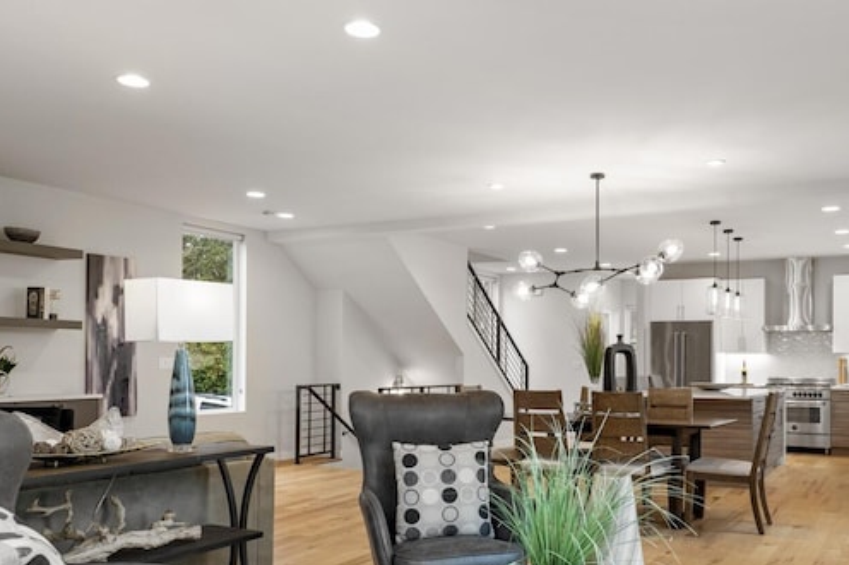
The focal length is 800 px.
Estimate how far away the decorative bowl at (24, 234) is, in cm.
626.2
